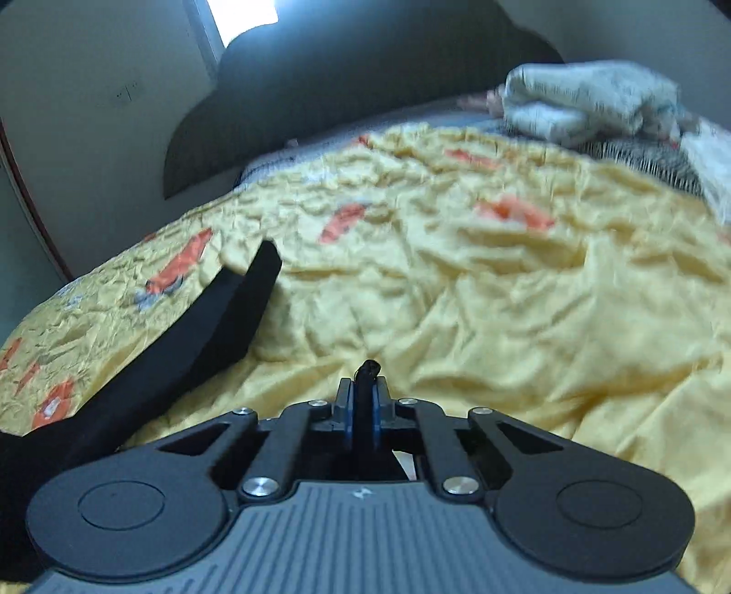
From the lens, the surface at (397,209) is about 14.5 in away.
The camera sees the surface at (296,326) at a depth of 10.1 in.
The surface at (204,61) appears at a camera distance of 42.1 in.
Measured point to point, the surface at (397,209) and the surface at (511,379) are 10.1 in apart.
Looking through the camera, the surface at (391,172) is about 18.8 in away.
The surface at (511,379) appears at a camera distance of 6.3 in.
